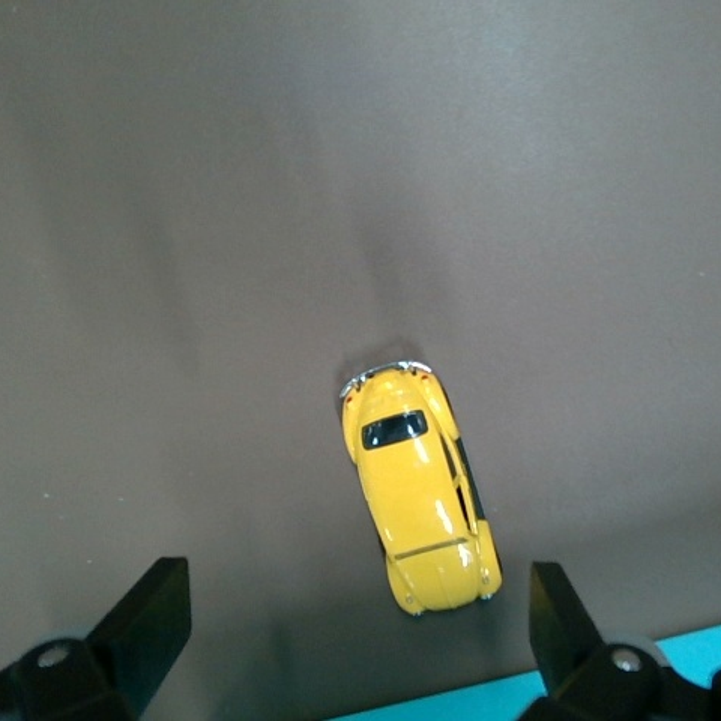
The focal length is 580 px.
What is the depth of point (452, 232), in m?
0.245
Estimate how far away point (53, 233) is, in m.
0.256
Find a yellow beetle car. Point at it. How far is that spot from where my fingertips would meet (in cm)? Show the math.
Where the fingertips would meet: at (364, 574), depth ≈ 16.4 cm
Yellow beetle car: at (401, 434), depth ≈ 22.7 cm
Ahead = object depth - fingertip depth = 22.7 - 16.4 = 6.3 cm
Right of the fingertips ≈ 1.0 cm
Down from the fingertips ≈ -3.2 cm
Straight-line distance = √(ahead² + right² + down²) = √(6.3² + 1.0² + (-3.2)²) = 7.1 cm
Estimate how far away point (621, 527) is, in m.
0.255
